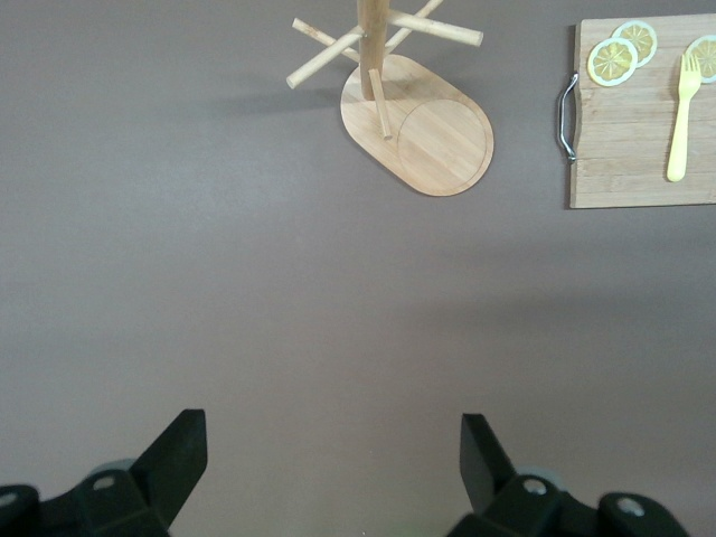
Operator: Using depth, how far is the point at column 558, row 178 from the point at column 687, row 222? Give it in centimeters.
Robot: 19.3cm or so.
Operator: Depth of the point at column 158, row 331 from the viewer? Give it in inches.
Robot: I'd estimate 24.8in.
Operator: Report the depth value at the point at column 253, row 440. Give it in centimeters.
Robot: Somewhere near 65.2cm.
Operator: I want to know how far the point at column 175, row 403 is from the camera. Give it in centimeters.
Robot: The camera is 64.5cm from the point at column 175, row 403.
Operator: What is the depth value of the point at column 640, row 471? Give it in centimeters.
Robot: Its depth is about 65.5cm.
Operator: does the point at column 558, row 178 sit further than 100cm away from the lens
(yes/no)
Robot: No.
